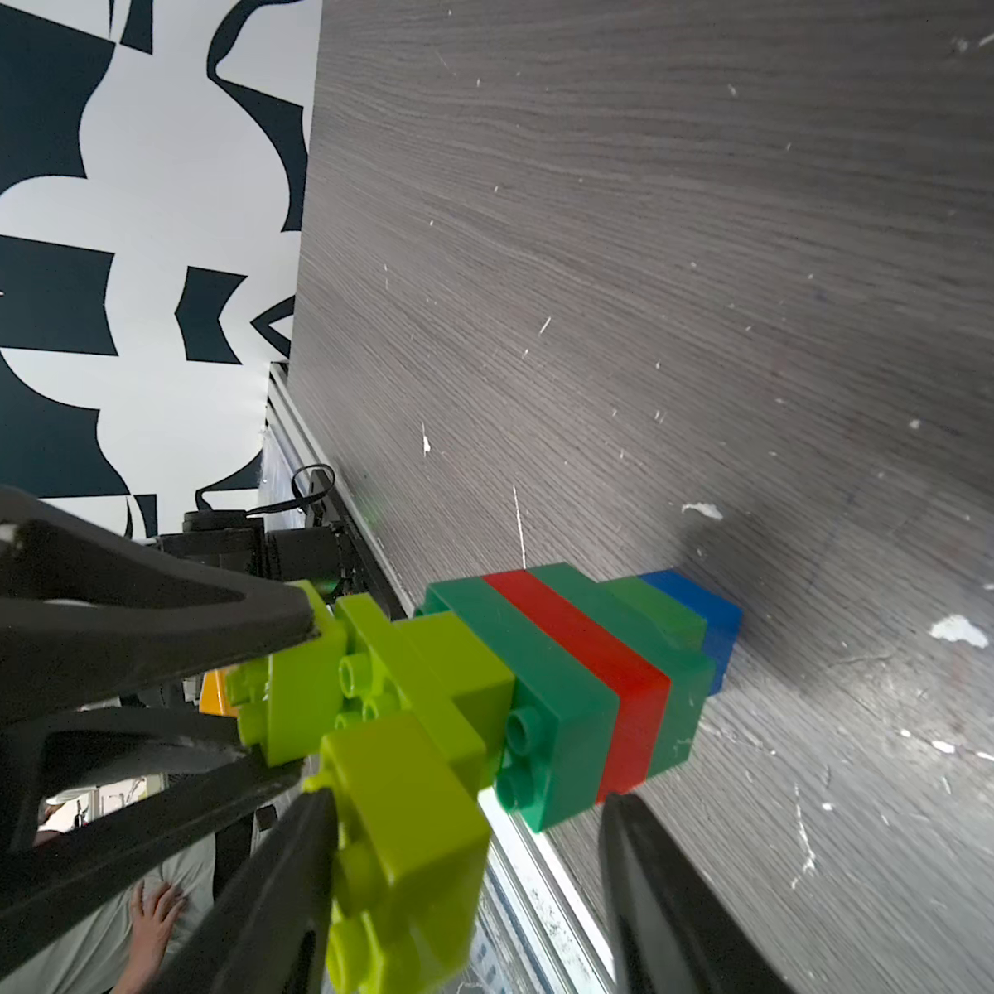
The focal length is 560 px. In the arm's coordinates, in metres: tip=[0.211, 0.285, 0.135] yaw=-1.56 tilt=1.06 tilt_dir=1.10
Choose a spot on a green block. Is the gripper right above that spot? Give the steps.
Green block: at (581, 679)
Going straight down, the gripper lands at: (485, 820)
Gap right in the picture ≈ -0.025 m, ignoring height (the point only appears right of the landing spot because of the viewpoint)
Gap up in the picture ≈ 0.007 m
Picture right, in the arm's axes = (cos(yaw), sin(yaw)) = (cos(-1.56), sin(-1.56)) = (0.011, -1.000)
Picture up, in the arm's axes = (-sin(yaw), cos(yaw)) = (1.000, 0.011)
Move = gap right × picture right + gap up × picture up = -0.025 × (0.011, -1.000) + 0.007 × (1.000, 0.011) = (0.007, 0.025) m
New position = tip + move = (0.211, 0.285) + (0.007, 0.025) = (0.218, 0.310) m
Length of the move = √(0.007² + 0.025²) = 0.026 m
Lined up (within 0.02 m)? 0.026 ≥ 0.02, so no
